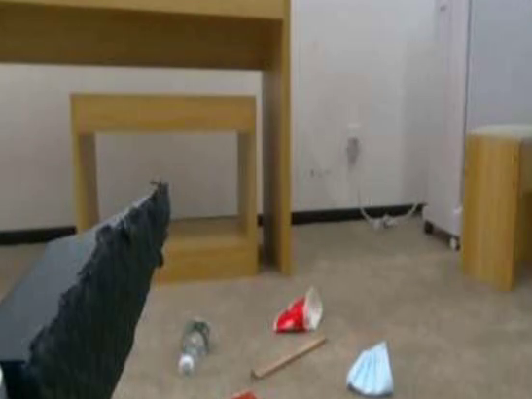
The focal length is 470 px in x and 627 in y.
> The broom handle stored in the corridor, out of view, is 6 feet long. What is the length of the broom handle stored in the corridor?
The broom handle is 6 feet long.
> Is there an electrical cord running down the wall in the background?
Yes, a light-coloured cord hangs from the wall and reaches the floor.
> Is the mask at (371, 369) small enough across to fit a 6.2 inches opening? Yes or no?
yes
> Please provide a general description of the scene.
The photo shows an indoor room with a beige floor, pale walls and light wooden furniture. Several small items are scattered on the floor, including a clear bottle, a red and white cup-like item, a thin brown stick and a pale blue pleated mask. A dark object with a ragged edge extends into view from the left.
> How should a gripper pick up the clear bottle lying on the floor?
It should close gently around the middle of the bottle's body so as not to crush it.
